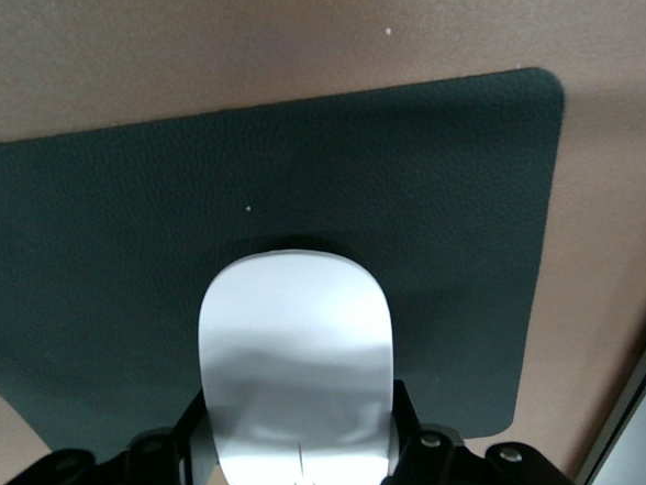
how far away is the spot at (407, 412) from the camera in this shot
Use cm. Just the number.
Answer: 13.1
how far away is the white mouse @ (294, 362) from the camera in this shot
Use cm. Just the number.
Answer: 12.7
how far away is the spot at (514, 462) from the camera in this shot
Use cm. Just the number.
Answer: 10.0
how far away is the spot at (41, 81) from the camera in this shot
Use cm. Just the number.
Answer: 10.8
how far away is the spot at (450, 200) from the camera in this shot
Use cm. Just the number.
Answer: 12.7
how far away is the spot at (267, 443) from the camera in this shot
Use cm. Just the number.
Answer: 13.9
